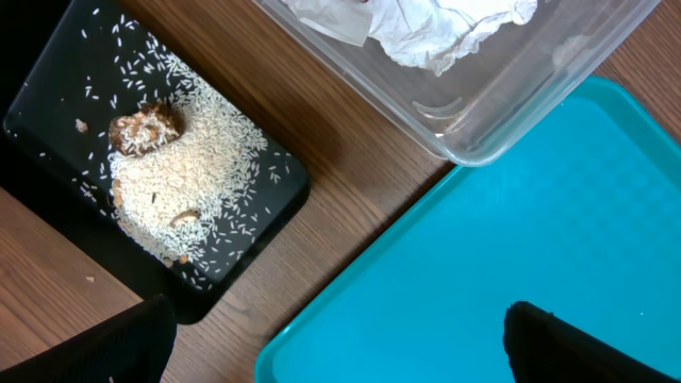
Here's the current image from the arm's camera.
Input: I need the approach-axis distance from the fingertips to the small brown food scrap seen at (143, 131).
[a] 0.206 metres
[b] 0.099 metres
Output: a
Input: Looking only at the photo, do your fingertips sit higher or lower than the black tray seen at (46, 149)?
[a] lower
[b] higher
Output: a
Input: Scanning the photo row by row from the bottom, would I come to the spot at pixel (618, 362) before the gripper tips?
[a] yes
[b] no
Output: a
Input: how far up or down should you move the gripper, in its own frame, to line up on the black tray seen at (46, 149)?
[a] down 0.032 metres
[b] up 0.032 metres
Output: a
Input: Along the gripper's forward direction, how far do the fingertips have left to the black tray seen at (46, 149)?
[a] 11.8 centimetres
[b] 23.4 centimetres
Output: b
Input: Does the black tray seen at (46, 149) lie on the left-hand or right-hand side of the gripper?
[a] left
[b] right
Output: a
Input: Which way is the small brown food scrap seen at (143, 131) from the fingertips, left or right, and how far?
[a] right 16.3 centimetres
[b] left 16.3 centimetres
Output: b
